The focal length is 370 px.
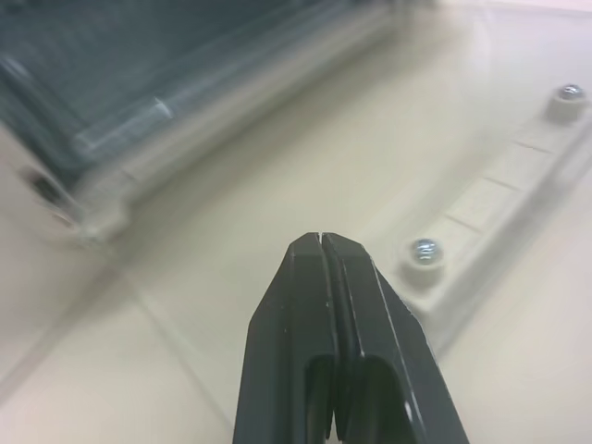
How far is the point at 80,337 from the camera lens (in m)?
0.180

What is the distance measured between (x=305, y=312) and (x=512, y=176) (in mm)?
129

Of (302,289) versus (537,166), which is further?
(537,166)

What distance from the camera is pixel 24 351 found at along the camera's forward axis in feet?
0.594

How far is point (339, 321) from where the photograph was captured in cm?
6.4

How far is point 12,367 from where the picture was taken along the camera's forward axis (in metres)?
0.177

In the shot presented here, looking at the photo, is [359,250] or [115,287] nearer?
[359,250]

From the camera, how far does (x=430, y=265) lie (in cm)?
11.8

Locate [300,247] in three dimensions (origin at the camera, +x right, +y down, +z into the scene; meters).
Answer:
(0.001, 0.005, 0.083)

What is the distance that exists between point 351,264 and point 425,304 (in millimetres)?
57

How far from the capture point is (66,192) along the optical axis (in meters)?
0.162

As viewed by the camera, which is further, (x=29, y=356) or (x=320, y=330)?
(x=29, y=356)

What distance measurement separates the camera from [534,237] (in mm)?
160

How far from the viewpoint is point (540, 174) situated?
0.149 metres

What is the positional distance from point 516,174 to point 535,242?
0.033 m

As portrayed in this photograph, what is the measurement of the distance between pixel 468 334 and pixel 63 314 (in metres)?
0.196

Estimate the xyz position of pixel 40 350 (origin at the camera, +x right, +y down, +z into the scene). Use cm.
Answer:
(-12.8, 6.3, 18.0)

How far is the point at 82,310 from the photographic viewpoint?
0.190 metres

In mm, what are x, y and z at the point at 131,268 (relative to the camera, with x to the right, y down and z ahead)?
(-90, 25, 199)
